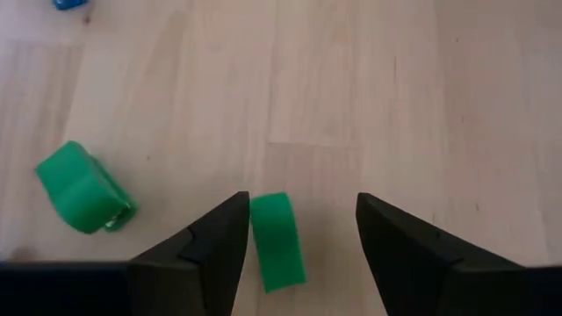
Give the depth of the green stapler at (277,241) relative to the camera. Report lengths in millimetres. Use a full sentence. In this image, the depth of the green stapler at (277,241) is roughly 111 mm.
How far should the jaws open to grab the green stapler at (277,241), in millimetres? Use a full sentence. The green stapler at (277,241) is roughly 17 mm across.
